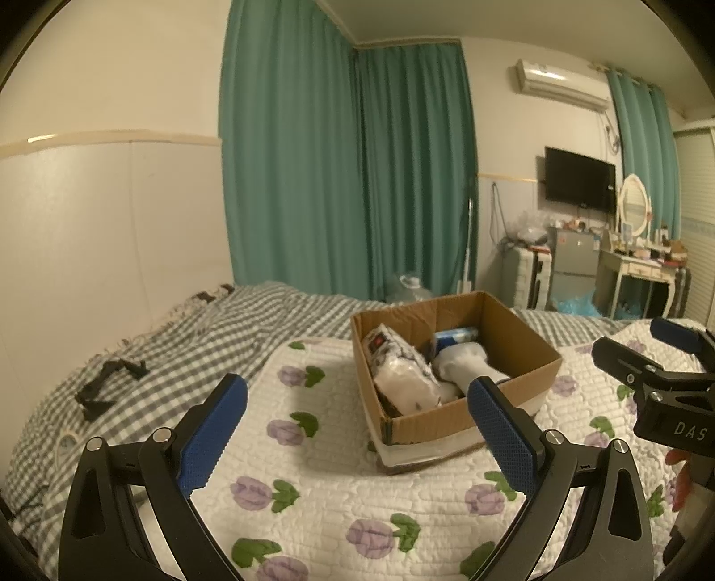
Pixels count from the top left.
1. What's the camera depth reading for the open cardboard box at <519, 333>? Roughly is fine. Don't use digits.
thirty-two centimetres
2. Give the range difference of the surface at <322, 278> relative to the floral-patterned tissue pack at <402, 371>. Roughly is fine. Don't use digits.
one hundred twenty-six centimetres
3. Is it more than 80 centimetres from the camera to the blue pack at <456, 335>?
no
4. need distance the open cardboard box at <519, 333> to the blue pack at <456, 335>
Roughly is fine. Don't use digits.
ten centimetres
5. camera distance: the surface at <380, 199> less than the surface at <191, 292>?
no
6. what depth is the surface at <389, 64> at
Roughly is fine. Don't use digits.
one hundred seventy-one centimetres
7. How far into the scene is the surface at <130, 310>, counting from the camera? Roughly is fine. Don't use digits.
forty-six centimetres
